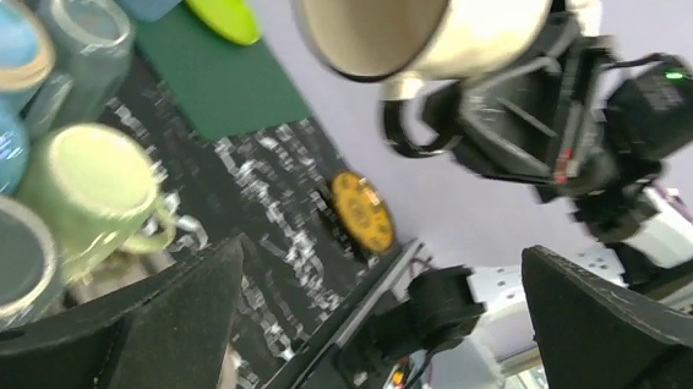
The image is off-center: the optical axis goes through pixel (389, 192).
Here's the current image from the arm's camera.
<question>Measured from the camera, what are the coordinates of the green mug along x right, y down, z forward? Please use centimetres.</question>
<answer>(-19.2, -0.6, 30.3)</answer>
